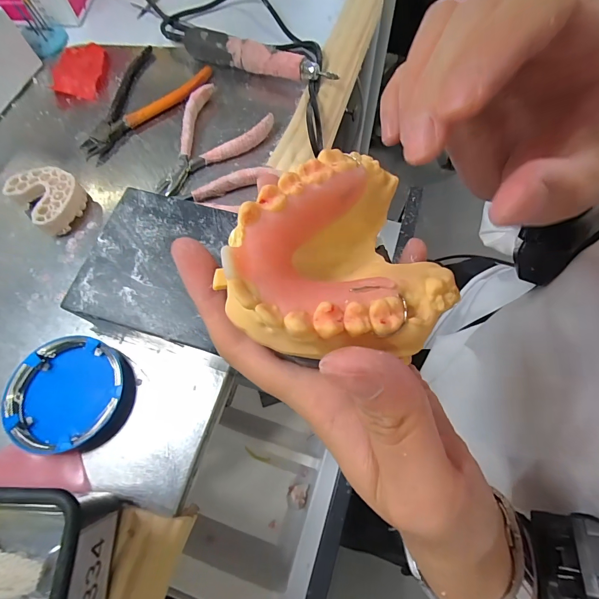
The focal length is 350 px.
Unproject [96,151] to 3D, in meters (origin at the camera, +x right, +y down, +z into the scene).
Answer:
(-0.195, -0.142, 0.335)

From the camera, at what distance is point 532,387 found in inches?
10.15

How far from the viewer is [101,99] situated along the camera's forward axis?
36.1cm

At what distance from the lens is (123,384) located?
24.4 cm

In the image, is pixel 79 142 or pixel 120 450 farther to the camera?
pixel 79 142

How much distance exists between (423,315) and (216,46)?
38.0 cm

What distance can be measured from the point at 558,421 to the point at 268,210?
237mm

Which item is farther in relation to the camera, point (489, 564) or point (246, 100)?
point (246, 100)

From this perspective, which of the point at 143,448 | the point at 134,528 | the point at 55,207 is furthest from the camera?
the point at 55,207

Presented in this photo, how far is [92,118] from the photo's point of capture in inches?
13.90

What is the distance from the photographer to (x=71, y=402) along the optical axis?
9.70 inches

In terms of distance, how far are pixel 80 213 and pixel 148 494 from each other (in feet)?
0.79

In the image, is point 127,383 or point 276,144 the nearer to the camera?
point 127,383

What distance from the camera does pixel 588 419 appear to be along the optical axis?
202mm

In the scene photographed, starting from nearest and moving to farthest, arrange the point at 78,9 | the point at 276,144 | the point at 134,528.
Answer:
the point at 134,528, the point at 276,144, the point at 78,9

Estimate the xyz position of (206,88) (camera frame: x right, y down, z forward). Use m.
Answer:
(-0.093, -0.210, 0.346)

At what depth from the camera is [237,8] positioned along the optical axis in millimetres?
404

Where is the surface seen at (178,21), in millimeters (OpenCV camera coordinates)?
(-139, -317, 398)

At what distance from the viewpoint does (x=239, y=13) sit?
0.40 m

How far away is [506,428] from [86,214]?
15.85 inches

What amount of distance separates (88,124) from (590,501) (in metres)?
0.50

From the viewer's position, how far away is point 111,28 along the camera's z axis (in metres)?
0.41

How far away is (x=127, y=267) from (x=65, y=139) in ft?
0.81
